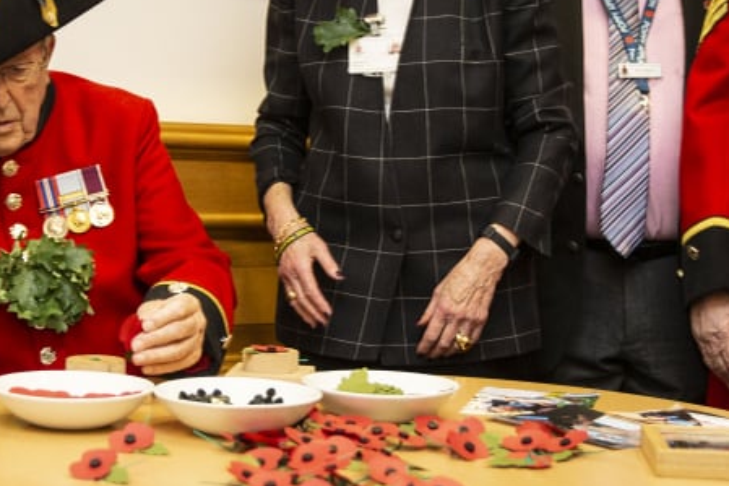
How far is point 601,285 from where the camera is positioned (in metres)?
2.96

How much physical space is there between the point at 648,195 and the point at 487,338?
0.56 metres

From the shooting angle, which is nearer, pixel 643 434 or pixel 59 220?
pixel 643 434

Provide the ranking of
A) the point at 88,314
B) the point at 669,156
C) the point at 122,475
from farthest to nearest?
the point at 669,156, the point at 88,314, the point at 122,475

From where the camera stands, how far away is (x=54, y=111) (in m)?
2.59

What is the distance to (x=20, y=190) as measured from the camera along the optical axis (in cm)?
250

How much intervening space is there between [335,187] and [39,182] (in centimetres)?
61

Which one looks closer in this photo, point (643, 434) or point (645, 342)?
point (643, 434)

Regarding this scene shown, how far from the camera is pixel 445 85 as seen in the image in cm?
264

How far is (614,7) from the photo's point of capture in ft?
10.0

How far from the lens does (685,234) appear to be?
272 cm

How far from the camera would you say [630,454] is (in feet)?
5.76

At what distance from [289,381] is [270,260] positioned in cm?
143

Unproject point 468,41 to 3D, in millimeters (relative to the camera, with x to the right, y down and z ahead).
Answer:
(211, -415, 2659)

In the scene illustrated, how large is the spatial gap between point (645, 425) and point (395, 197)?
97 centimetres

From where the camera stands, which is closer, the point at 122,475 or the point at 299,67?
the point at 122,475

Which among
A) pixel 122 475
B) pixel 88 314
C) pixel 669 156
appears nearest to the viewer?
pixel 122 475

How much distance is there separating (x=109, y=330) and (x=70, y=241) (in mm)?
207

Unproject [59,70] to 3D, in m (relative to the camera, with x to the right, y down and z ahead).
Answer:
(-0.73, -0.41, 3.00)

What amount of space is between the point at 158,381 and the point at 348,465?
0.89 metres

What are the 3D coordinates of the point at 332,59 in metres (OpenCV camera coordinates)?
(-0.07, -0.39, 2.71)

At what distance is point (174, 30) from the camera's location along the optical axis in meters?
3.28

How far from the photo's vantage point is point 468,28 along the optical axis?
266 cm
